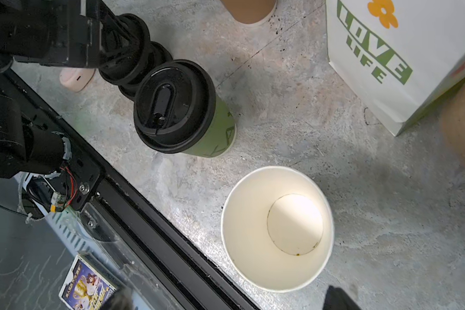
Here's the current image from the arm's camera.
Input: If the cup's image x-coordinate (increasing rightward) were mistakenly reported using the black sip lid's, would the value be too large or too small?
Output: too small
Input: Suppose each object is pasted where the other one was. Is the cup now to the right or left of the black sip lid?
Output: left
